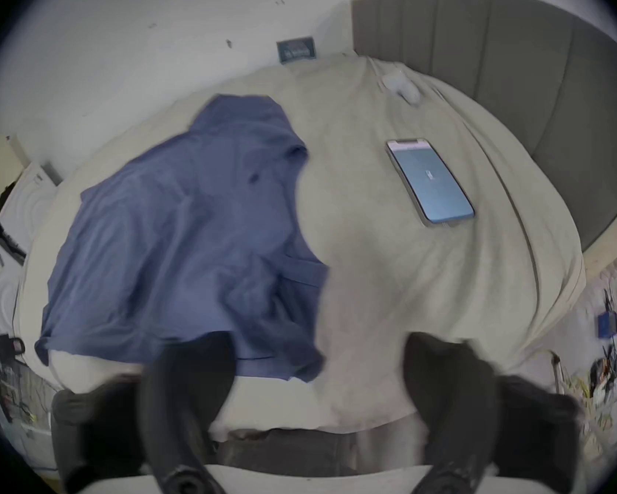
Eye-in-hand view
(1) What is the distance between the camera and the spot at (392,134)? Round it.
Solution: 27 centimeters
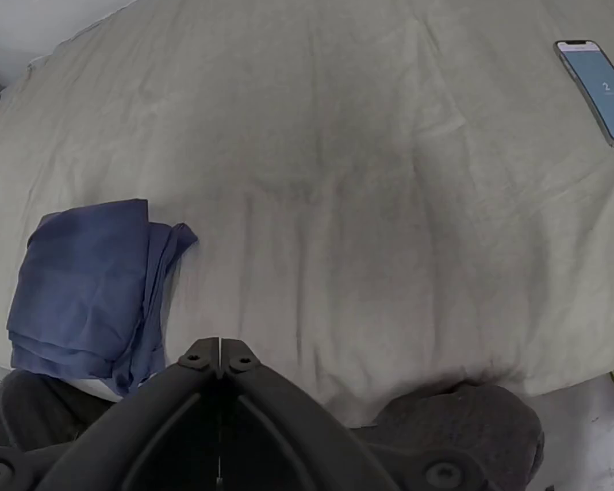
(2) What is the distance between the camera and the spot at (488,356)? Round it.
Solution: 20 centimeters
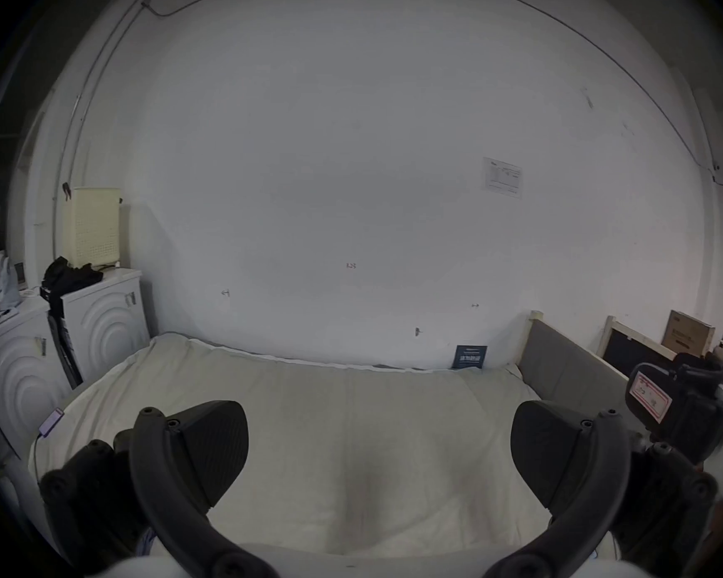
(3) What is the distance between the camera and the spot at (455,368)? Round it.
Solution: 113 centimeters
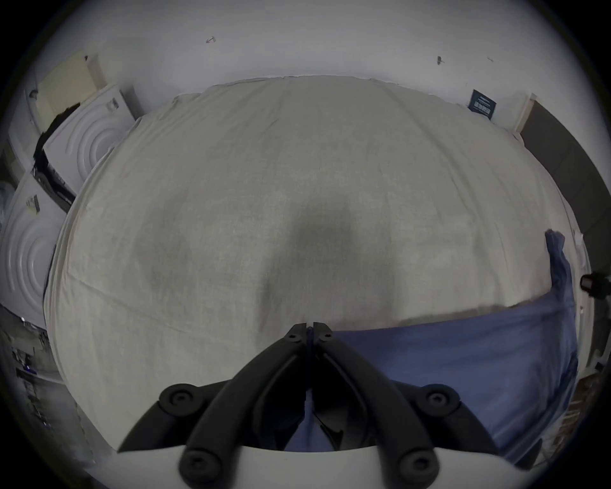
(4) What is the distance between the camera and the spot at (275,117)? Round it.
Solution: 26 centimeters
